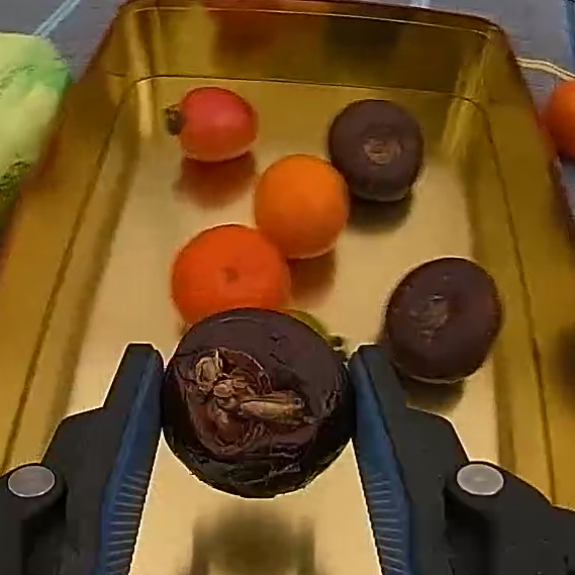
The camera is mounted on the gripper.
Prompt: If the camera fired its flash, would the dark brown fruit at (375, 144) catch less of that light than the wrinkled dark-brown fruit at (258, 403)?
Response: yes

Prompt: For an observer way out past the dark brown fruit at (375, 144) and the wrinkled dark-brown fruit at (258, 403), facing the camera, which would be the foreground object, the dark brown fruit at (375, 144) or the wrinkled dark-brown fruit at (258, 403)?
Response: the dark brown fruit

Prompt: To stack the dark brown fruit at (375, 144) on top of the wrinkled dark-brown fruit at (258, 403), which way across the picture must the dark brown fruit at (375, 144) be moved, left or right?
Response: left

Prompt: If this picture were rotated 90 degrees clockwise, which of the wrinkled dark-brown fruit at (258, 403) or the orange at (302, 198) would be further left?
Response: the wrinkled dark-brown fruit

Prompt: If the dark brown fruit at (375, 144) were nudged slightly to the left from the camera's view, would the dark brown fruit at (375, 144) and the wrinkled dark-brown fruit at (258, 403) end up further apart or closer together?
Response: closer together

